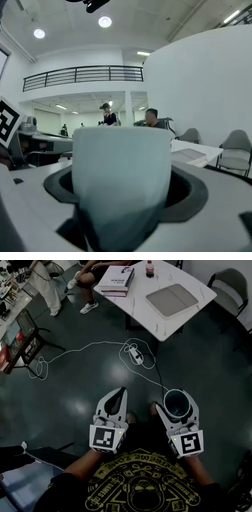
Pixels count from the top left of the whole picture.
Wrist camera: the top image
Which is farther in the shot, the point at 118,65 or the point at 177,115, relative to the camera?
the point at 118,65

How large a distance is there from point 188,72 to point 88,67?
12.728 feet

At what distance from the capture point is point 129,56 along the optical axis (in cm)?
429.0

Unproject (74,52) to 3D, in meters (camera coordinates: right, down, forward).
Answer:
(-2.633, -3.767, 3.054)

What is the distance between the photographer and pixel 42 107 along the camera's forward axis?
4217 mm

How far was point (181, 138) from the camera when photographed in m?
1.77

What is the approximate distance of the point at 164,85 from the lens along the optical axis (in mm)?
2353

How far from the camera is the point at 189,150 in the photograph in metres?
0.66

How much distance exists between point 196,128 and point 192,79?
1055 millimetres

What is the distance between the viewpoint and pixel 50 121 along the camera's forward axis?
528.3cm

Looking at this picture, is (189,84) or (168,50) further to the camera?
(168,50)

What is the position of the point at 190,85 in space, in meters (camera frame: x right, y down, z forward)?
(1.423, -0.854, 1.511)

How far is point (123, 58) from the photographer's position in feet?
13.83

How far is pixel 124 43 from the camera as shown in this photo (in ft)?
10.64

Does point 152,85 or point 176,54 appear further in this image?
point 152,85

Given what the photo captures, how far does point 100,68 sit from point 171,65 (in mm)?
3003

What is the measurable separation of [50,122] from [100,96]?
478.5cm
